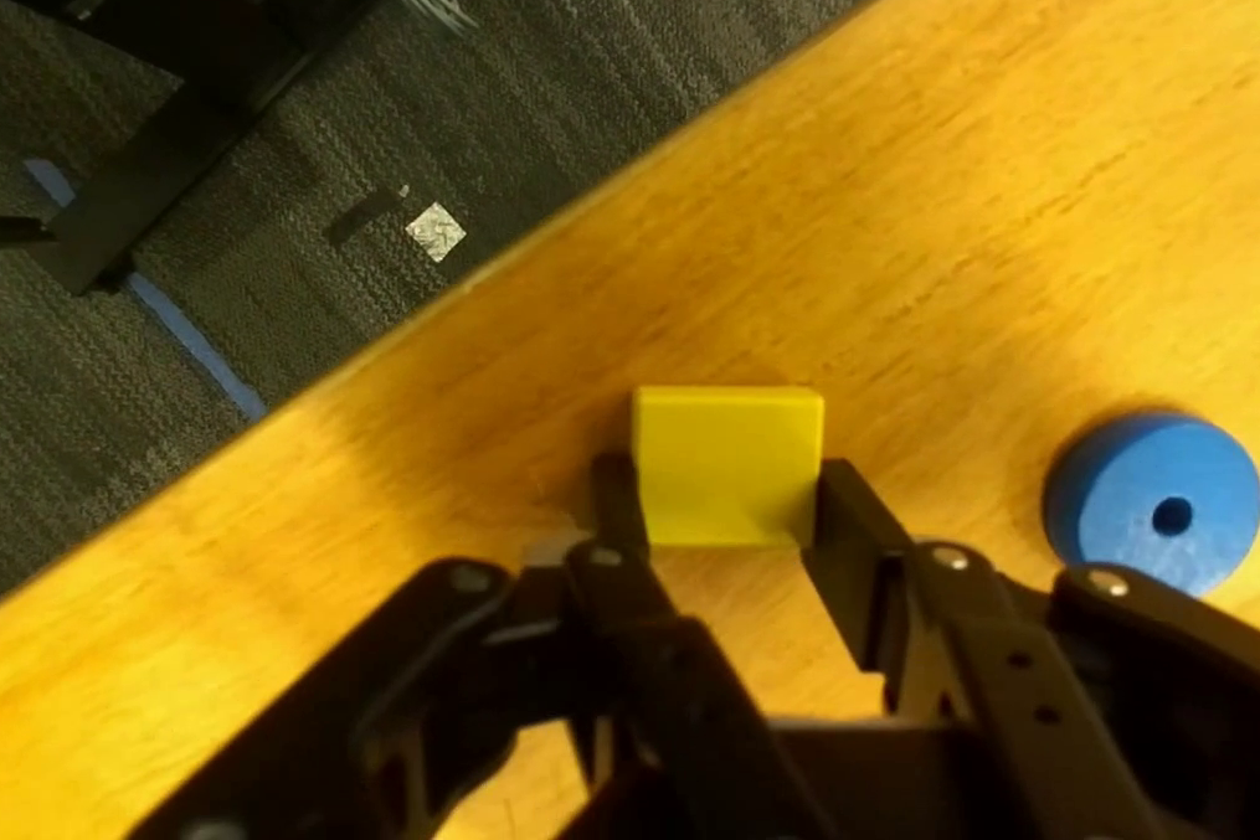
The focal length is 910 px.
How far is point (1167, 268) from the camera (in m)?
0.168
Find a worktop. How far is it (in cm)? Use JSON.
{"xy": [334, 479], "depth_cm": 16.6}
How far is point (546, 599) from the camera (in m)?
0.125
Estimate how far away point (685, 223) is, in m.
0.160
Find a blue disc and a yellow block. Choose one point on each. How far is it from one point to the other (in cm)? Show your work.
Blue disc: pixel (1141, 494), depth: about 16.7 cm
Yellow block: pixel (729, 468), depth: about 15.6 cm
Difference across the image: about 7.7 cm
Depth difference = 16.7 - 15.6 = 1.1 cm
Distance = sqrt(difference across the image^2 + depth difference^2) = sqrt(7.7^2 + 1.1^2) = 7.8 cm
